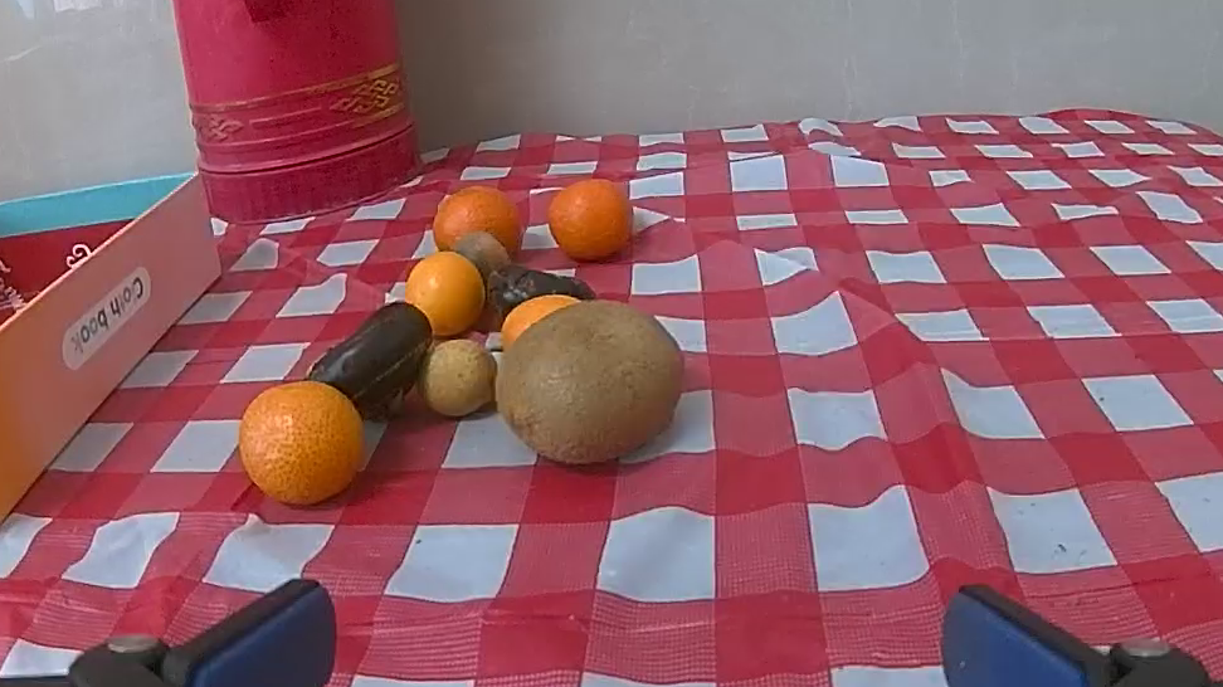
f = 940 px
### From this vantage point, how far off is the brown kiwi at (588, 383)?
~26.7 centimetres

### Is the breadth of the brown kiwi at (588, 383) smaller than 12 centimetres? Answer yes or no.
yes

